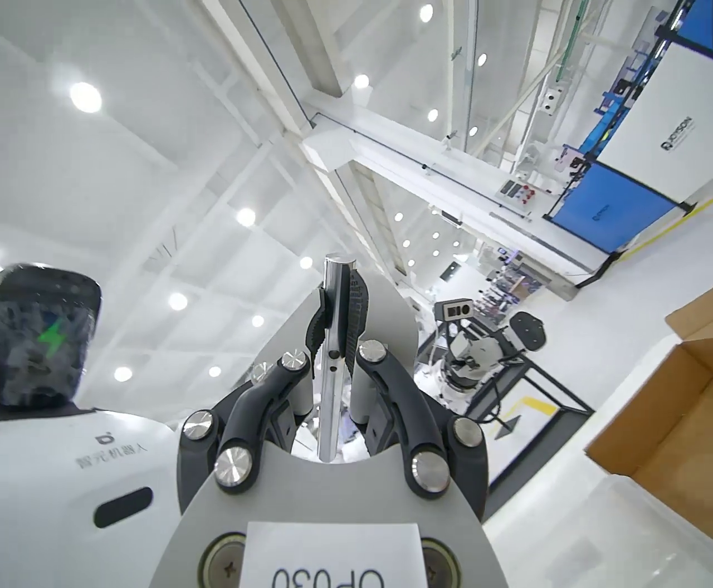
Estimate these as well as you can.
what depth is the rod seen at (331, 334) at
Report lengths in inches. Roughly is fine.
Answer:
5in, roughly.
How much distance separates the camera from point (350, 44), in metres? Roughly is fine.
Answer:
Point (350, 44) sits about 2.98m away.
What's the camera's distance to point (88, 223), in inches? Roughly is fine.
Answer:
I'd estimate 91in.
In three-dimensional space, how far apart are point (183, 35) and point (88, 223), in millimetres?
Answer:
About 1770mm apart.
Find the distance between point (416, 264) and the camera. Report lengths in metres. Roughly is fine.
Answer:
About 6.28m from the camera.
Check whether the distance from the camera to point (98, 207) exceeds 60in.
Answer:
yes
